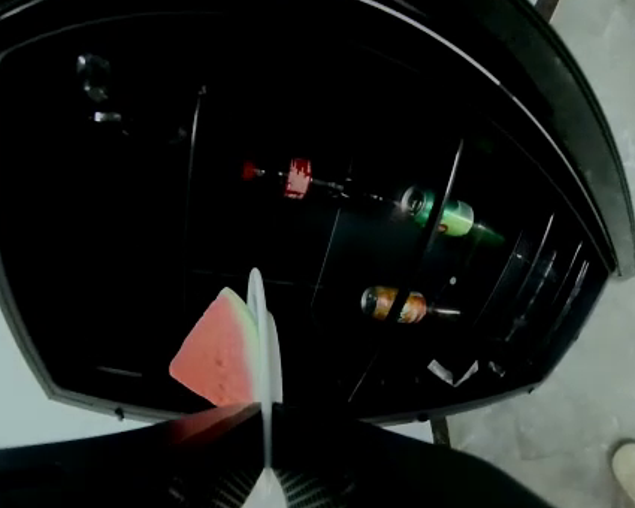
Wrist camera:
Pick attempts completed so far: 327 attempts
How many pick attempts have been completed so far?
327 attempts
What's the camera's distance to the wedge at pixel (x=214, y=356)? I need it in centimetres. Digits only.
12.3
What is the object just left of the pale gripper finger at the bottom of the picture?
It looks like a wedge of watermelon with pinkish-red flesh and a pale green rind.
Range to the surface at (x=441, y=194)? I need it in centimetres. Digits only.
17.1
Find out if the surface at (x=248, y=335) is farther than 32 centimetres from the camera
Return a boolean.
False
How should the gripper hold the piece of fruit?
Gently, without squashing the soft flesh.
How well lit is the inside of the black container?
It is very dark, so most of the interior is hard to make out.
